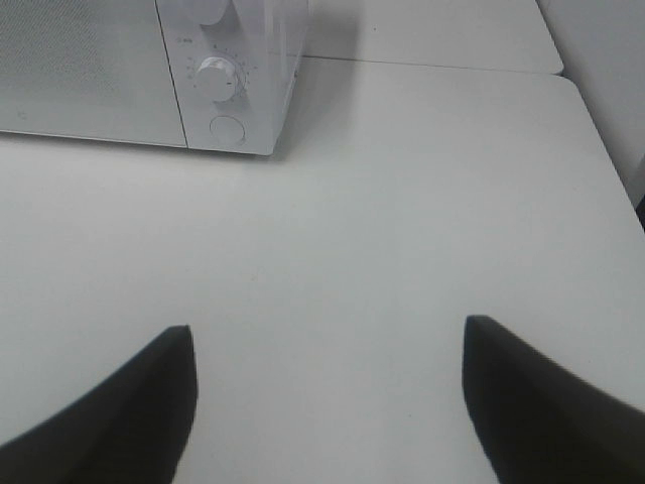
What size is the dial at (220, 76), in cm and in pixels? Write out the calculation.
True size ≈ 4.0 cm
Opposite edges: (202, 94), (233, 64)
Apparent size = sqrt((233 - 202)^2 + (94 - 64)^2) = 43 px
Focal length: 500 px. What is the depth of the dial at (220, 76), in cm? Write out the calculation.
Depth = focal length * true size / apparent size = 500 * 4.0 / 43 = 46.5 cm
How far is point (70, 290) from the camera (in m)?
0.431
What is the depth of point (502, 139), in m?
0.590
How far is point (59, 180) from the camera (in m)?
0.524
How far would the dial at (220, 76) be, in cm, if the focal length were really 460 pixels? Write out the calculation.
Depth = focal length * true size / apparent size = 460 * 4.0 / 43 = 42.8 cm
